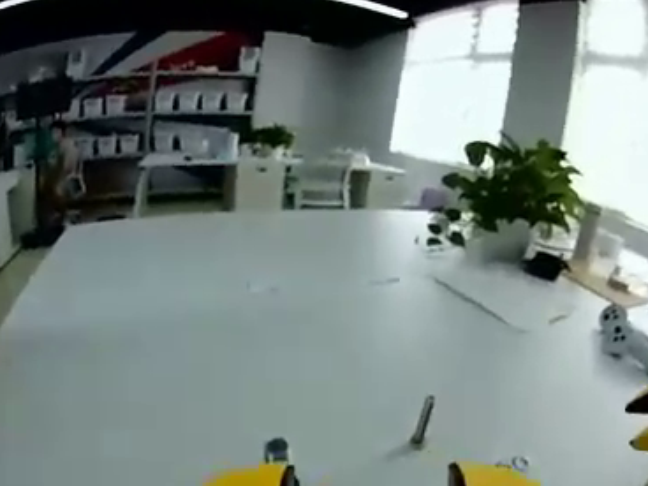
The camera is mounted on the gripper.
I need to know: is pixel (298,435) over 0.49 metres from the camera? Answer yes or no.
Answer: no
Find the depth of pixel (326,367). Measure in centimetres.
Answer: 43.8 centimetres
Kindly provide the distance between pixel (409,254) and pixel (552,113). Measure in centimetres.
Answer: 242.0 centimetres
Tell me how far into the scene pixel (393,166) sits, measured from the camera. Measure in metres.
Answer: 4.254 metres
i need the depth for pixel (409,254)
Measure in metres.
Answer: 0.918 metres
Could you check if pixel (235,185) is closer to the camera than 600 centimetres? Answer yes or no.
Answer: yes
